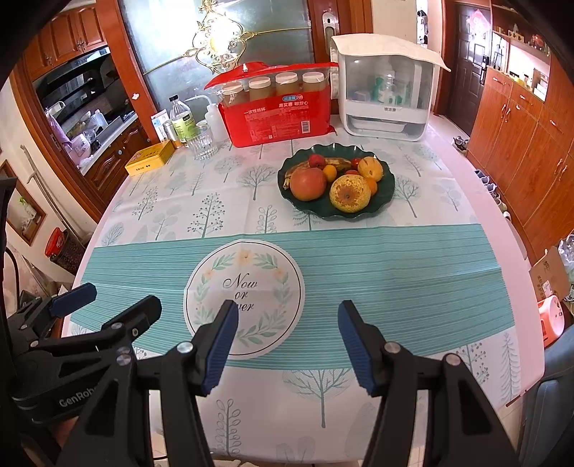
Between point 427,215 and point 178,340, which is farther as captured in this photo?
point 427,215

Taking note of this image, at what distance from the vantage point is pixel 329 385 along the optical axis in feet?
0.780

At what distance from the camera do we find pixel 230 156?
556mm

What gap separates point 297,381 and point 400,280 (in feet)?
0.689

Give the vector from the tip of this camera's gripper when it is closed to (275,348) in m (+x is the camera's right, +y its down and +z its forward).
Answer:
(-0.018, 0.102, 0.147)

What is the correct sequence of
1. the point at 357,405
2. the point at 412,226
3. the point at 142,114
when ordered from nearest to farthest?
the point at 357,405 < the point at 412,226 < the point at 142,114

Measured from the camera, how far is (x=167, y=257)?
38.7 cm

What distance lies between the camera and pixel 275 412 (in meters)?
0.225

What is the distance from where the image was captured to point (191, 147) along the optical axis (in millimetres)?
554

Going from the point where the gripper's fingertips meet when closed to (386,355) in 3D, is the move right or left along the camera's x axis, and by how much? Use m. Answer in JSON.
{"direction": "right", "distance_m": 0.039}

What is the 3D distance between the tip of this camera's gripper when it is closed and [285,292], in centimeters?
19.4

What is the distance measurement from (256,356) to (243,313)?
6.8cm

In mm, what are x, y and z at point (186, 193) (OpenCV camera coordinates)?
(-251, -132, 491)

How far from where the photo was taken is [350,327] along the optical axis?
102 millimetres

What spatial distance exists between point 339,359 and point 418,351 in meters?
0.114

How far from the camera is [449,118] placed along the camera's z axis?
2012mm

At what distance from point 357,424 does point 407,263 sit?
0.253m

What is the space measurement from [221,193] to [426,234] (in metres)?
0.429

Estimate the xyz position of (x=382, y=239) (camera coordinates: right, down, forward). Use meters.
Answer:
(0.161, -0.012, 0.347)

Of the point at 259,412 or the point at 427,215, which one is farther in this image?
the point at 427,215

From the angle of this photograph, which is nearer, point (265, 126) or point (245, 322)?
point (245, 322)

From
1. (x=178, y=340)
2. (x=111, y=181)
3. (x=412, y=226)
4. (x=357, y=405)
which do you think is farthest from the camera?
(x=111, y=181)

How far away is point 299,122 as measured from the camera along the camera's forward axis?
50.9 cm

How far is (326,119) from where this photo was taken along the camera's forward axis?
0.520 meters

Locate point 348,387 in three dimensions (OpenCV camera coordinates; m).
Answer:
(0.078, 0.180, 0.233)

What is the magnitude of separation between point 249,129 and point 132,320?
54.3 cm

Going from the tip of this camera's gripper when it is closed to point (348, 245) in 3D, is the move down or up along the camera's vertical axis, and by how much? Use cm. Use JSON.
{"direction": "up", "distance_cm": 3.9}
